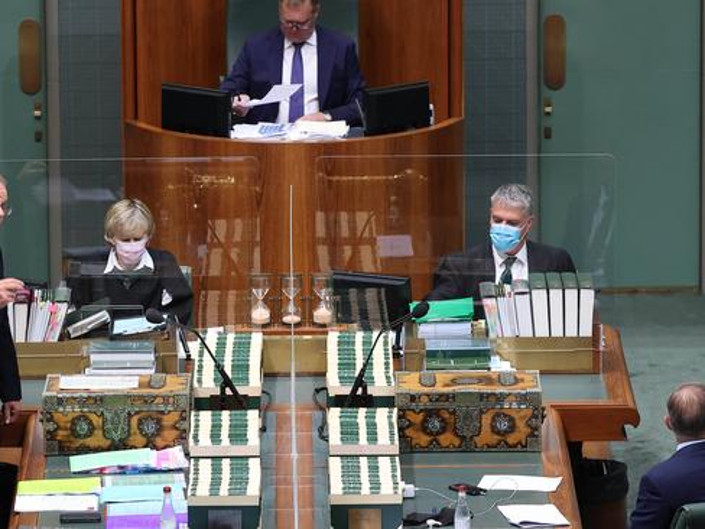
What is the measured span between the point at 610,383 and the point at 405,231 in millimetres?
1646

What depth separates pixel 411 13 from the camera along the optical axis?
18285mm

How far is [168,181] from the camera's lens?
14306 millimetres

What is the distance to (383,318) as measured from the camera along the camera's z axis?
12.6m

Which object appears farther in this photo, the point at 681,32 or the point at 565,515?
the point at 681,32

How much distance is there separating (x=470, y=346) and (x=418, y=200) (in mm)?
2171

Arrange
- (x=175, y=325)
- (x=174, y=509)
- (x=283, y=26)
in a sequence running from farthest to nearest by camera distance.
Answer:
1. (x=283, y=26)
2. (x=175, y=325)
3. (x=174, y=509)

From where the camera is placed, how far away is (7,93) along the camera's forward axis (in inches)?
795

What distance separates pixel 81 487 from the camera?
1081cm

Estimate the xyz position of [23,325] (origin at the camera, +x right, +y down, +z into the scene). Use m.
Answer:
(-1.04, 0.19, 12.72)

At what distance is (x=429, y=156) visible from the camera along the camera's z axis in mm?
14574

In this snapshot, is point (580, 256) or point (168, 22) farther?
point (168, 22)

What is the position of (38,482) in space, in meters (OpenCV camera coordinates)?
(-0.85, 0.59, 10.90)

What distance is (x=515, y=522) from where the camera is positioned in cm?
1033

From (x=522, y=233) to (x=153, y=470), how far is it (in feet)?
8.78

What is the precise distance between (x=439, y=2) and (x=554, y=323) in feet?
18.2

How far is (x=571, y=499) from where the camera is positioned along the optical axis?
10718 millimetres

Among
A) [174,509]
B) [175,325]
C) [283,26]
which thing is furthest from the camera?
[283,26]

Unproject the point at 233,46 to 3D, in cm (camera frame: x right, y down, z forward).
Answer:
(-57, -105, 1932)

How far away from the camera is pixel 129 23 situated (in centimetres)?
1780

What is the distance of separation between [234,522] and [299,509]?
402mm

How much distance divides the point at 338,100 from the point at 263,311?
4.73 metres

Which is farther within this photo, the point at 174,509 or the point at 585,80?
the point at 585,80
